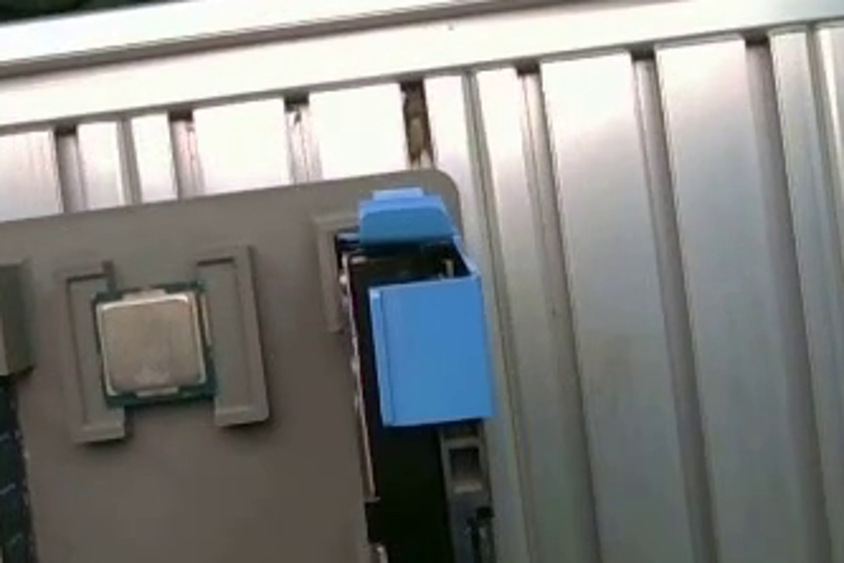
Measure the width of the processor chip from the image.
3.5 cm.
The processor chip is how far from the camera?
32.4 cm.
